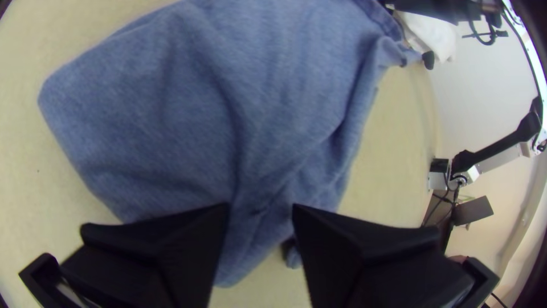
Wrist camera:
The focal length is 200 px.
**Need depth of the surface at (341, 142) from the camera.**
0.145 m.

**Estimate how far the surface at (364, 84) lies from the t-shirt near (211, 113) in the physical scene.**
0.134 m.

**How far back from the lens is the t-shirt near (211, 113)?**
0.100 m.

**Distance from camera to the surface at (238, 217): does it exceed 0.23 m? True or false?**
False.

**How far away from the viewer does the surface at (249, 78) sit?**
0.107 m.

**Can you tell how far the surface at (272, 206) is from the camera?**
0.122 m.

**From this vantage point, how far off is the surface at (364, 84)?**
0.147 m.

